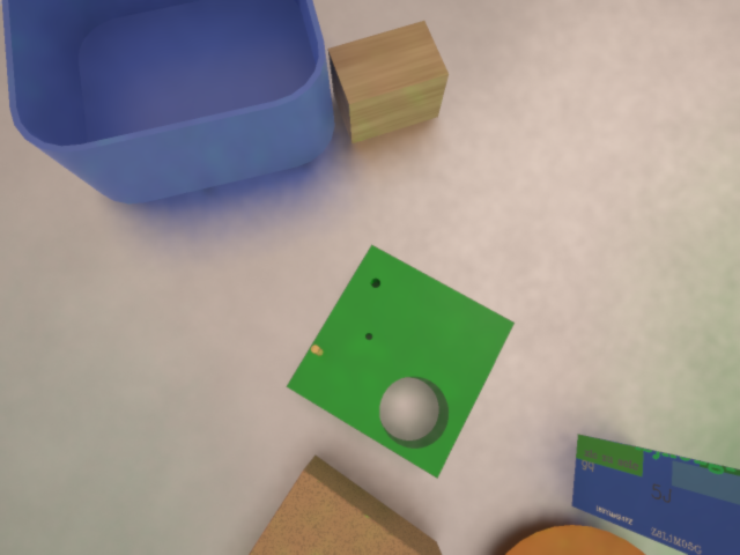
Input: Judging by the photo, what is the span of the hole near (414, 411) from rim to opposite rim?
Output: 5 centimetres
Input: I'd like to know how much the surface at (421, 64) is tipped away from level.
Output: 0 deg
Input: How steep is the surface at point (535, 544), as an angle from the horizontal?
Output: 19 deg
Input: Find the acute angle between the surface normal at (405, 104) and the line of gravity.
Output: 90 deg
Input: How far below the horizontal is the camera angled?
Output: 76 deg
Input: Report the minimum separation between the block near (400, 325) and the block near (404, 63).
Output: 11 centimetres
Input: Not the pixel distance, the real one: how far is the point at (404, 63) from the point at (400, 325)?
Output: 20 centimetres
